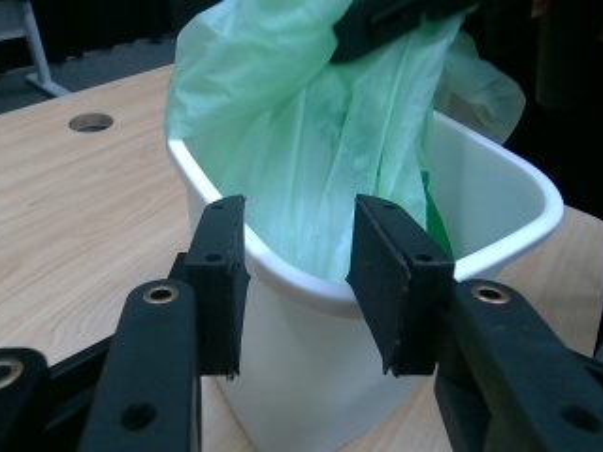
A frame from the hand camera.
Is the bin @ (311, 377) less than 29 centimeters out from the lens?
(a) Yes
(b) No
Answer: (a) Yes
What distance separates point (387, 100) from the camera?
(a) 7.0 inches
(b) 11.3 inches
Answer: (a) 7.0 inches
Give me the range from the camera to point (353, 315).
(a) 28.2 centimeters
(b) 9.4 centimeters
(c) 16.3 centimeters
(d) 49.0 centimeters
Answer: (b) 9.4 centimeters
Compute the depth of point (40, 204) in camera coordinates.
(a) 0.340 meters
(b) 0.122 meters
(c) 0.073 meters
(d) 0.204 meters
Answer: (a) 0.340 meters
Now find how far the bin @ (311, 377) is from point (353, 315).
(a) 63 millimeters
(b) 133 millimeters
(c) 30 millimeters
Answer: (a) 63 millimeters
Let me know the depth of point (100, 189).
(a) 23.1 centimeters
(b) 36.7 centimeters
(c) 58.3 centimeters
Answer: (b) 36.7 centimeters
